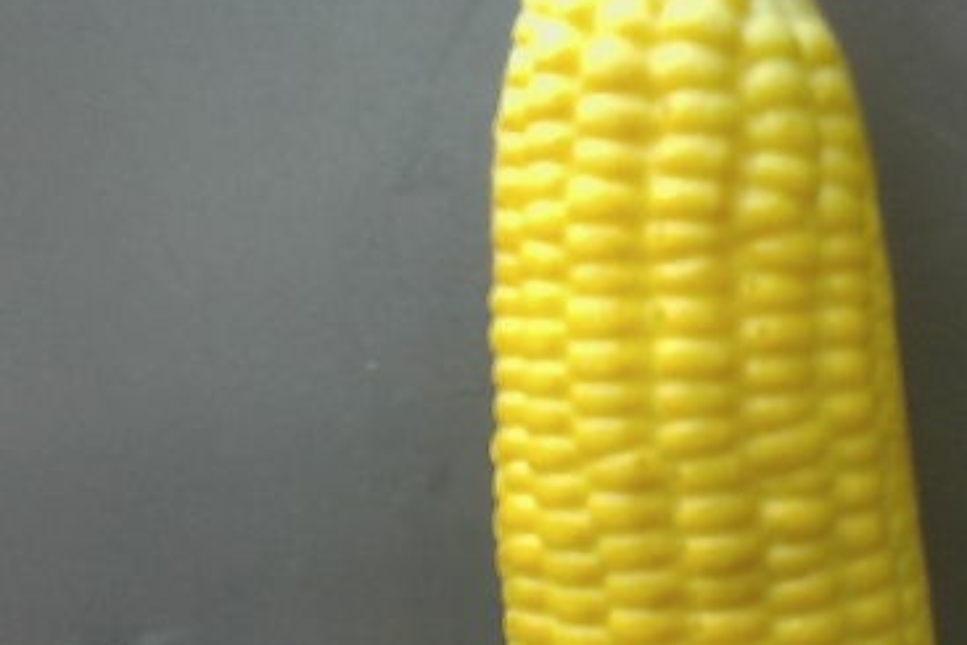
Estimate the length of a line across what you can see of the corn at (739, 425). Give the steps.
Real size ≈ 4.3 cm
Edges: (494, 448), (902, 411)
Size in pixels = √((902 - 494)² + (448 - 411)²) = 410 px
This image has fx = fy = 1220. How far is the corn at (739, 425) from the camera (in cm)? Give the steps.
Depth = focal length · real size / size in pixels = 1220 · 4.3 / 410 = 12.8 cm
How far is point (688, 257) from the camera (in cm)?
11.6
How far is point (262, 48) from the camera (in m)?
0.17
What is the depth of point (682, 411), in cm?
11.8
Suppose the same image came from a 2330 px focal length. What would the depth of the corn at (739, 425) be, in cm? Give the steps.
Depth = focal length · real size / size in pixels = 2330 · 4.3 / 410 = 24.4 cm
